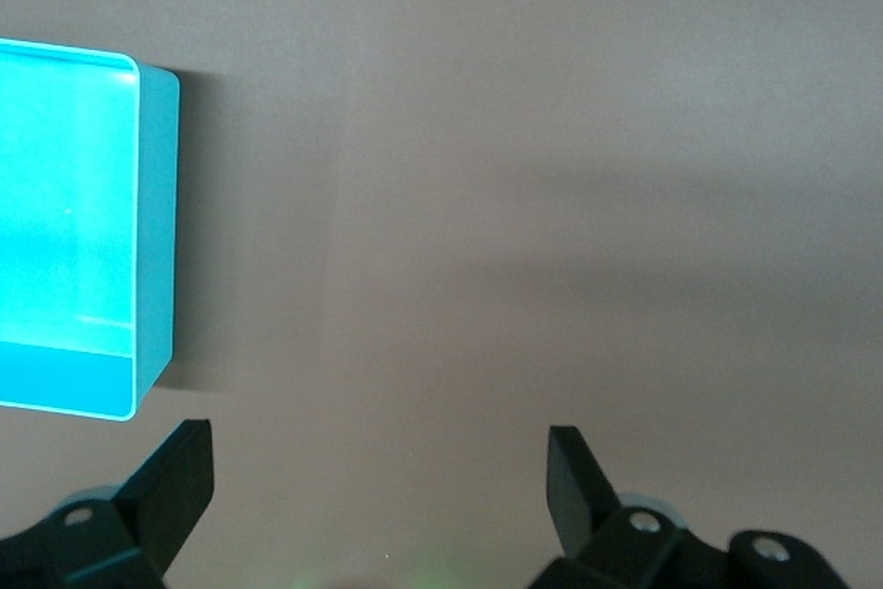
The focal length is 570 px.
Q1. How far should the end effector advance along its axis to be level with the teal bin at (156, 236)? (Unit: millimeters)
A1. 363 mm

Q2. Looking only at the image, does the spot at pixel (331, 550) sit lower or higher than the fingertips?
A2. lower

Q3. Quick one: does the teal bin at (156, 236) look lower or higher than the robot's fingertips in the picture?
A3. higher

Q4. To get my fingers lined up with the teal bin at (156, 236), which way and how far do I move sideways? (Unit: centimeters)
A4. 23.0 cm to the left

